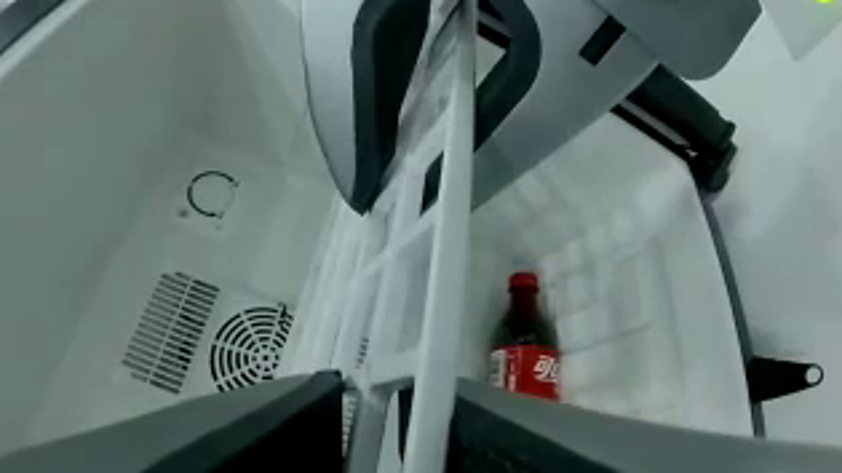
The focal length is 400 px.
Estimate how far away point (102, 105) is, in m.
0.193
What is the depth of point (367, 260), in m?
0.144
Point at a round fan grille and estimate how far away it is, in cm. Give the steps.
Location: (252, 340)
Edges: (212, 347), (282, 347)
Span in pixels = 282 - 212 = 70 px
Actual span ≈ 5.3 cm
Distance = focal length · actual span / span in pixels = 400 · 5.3 / 70 = 30.3 cm
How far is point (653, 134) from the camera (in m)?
0.284
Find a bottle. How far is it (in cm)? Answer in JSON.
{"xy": [525, 343], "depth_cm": 32.5}
